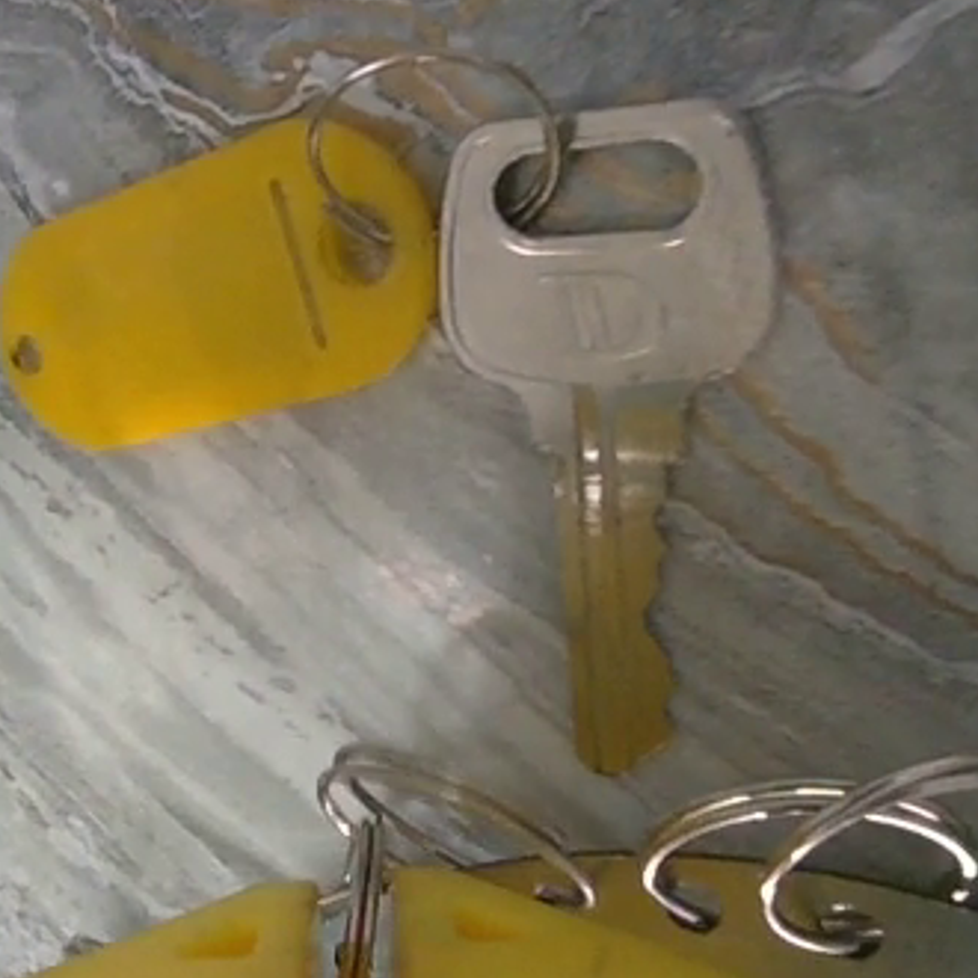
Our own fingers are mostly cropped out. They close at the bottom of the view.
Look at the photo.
Input: Determine how far the end effector tips are from the silver key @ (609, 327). (in metres)
Output: Roughly 0.052 metres.
Input: What advance is still needed to bring the fingertips level with the yellow tag in metres?
Output: Roughly 0.029 metres.
Input: I'm trying to aim at the yellow tag — tell me the sideways and up/down shift. (in metres)
Output: Left by 0.014 metres, up by 0.044 metres.
